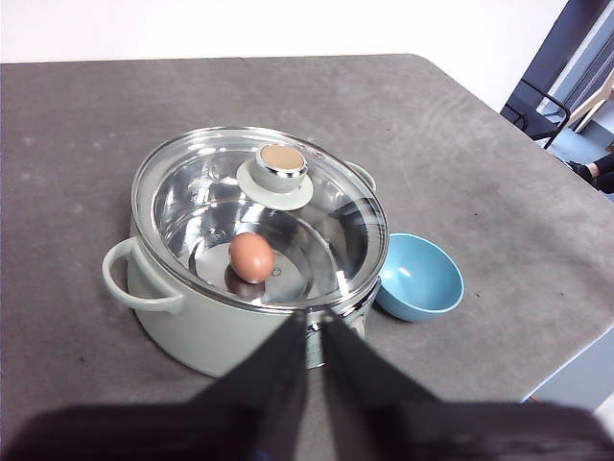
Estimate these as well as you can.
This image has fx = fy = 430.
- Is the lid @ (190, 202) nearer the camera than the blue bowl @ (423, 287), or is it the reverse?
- The lid.
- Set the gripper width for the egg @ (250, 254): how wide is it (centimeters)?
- 4.3 cm.
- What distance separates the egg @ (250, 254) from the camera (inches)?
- 16.7 in.
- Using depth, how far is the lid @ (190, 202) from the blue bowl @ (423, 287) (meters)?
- 0.303 m.
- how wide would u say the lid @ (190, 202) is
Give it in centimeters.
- 23.4 cm.
